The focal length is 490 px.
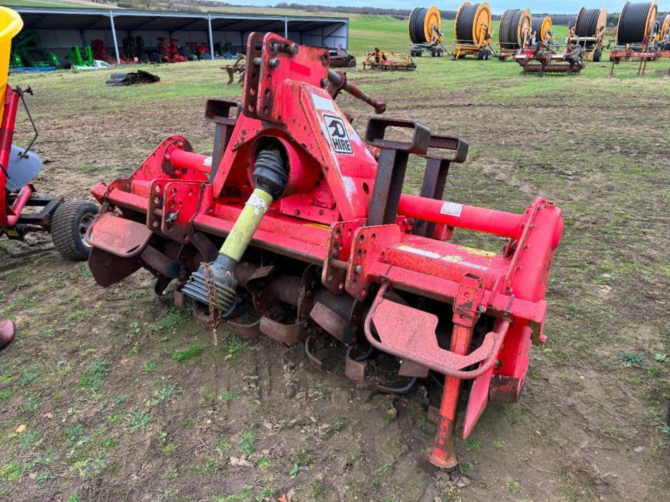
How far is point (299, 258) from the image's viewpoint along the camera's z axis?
2.51 m

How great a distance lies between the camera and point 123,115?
10.7 meters

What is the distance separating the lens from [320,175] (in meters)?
2.85

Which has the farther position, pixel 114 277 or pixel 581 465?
pixel 114 277

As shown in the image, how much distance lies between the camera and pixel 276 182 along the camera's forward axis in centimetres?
251

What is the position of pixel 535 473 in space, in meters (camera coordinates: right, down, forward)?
(0.89, 0.99, 2.18)

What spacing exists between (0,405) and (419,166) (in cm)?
573

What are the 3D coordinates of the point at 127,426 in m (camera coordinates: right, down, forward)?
(-1.02, 0.87, 2.42)

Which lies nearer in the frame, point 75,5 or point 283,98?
point 283,98

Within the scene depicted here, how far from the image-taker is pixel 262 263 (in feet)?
9.59

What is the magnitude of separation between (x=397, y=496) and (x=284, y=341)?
39.3 inches

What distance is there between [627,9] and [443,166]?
24861 millimetres

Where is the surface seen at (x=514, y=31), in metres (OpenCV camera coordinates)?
(9.13, -11.15, 24.91)

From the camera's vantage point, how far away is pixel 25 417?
8.13 feet

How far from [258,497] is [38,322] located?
2.13 m

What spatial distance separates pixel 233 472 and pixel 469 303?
1.28 m

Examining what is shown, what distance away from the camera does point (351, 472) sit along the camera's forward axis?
2191mm

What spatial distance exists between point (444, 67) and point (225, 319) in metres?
20.7

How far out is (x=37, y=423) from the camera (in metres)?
2.44

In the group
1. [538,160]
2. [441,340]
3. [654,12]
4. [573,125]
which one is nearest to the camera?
[441,340]

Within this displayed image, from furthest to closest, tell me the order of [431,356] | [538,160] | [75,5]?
[75,5]
[538,160]
[431,356]

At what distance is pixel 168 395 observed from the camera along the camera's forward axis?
263 cm

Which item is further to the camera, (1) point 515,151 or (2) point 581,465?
(1) point 515,151
